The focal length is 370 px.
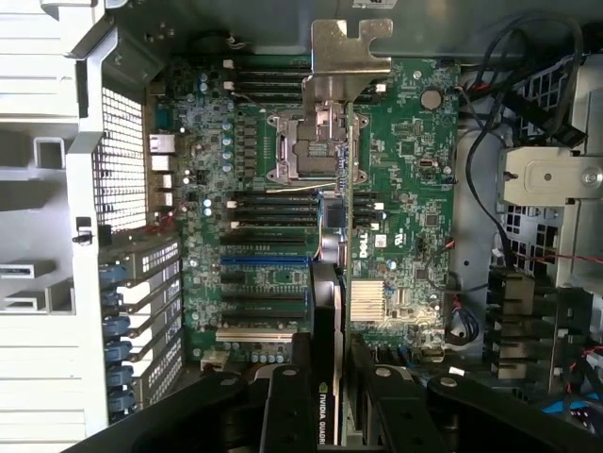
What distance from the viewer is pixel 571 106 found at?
29.8cm

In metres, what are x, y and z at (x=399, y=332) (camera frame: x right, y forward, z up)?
(0.105, 0.404, -0.111)

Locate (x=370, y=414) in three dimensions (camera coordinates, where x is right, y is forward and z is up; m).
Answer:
(0.018, 0.099, -0.049)

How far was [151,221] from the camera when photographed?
1.160 ft

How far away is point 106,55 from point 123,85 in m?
0.06

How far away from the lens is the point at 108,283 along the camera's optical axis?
0.27m

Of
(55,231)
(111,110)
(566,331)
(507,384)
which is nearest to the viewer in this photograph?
(111,110)

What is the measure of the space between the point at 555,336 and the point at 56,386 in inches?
20.98

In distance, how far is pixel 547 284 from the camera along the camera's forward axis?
1.057 feet

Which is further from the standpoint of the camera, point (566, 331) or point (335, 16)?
point (566, 331)

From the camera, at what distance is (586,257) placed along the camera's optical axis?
308mm

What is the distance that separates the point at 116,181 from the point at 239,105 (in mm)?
149

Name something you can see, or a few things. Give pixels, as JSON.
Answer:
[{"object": "processor socket", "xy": [312, 142]}, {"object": "gpu", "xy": [345, 236]}]

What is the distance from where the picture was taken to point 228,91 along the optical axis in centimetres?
36.0

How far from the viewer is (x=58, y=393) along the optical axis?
43.8 centimetres

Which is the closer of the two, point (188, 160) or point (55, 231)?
point (188, 160)

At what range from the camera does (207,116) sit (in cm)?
37.3

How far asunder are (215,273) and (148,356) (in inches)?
4.26
